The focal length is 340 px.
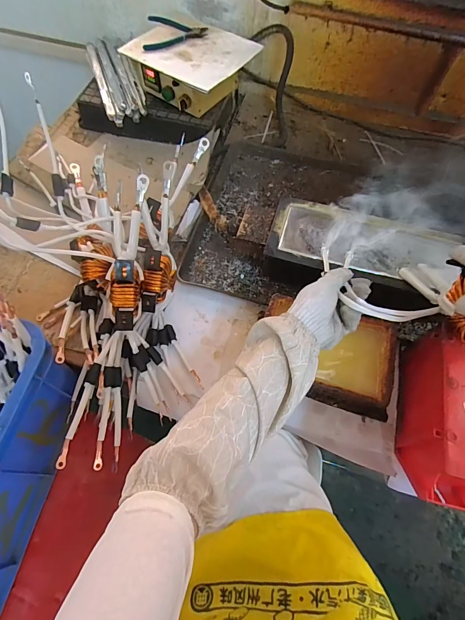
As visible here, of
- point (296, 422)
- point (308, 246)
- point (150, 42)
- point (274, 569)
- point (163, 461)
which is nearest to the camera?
point (163, 461)

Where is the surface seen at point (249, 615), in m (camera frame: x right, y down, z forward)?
(0.019, 0.345, 0.380)

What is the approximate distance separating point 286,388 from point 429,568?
1.182 metres

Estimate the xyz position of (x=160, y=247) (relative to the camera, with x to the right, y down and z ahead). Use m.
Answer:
(-0.126, -0.110, 0.588)

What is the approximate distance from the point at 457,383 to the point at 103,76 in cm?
95.4

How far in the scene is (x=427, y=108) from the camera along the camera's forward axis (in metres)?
0.808

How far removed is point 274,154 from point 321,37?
28.3cm

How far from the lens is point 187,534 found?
0.262m

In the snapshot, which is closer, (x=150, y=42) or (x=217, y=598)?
(x=217, y=598)

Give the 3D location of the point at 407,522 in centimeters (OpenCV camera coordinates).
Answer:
(60.2, 73.3, 115.9)

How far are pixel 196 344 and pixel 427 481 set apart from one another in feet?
1.224

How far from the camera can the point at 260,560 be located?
403 millimetres

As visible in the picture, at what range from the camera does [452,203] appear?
0.589 meters

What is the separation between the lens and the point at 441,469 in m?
0.399

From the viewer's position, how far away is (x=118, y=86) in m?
0.777

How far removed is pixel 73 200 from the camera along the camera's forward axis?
0.689 meters

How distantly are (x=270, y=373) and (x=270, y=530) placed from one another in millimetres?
204

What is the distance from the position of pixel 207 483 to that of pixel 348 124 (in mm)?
894

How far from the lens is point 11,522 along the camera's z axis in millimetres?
481

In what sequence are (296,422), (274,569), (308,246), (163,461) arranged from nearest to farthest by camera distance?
(163,461) → (274,569) → (296,422) → (308,246)

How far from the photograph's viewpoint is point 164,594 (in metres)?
0.216

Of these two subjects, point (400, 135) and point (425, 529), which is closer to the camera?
point (400, 135)
